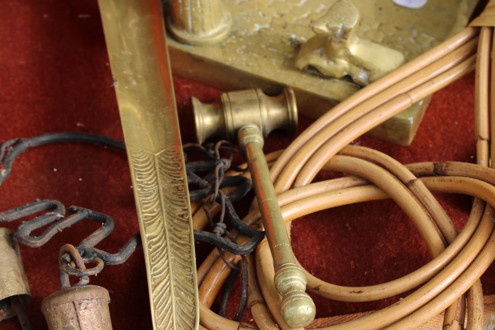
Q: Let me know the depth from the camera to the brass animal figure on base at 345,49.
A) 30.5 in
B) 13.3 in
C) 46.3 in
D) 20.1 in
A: A
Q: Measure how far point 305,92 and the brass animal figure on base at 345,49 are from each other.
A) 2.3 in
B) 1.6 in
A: B
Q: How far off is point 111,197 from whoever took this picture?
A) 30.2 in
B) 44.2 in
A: A
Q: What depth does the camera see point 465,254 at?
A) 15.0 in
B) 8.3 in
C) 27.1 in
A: C
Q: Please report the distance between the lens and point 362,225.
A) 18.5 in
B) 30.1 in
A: B
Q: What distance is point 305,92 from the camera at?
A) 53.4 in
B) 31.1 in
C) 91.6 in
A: B
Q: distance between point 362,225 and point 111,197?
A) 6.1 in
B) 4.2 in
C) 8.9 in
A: A
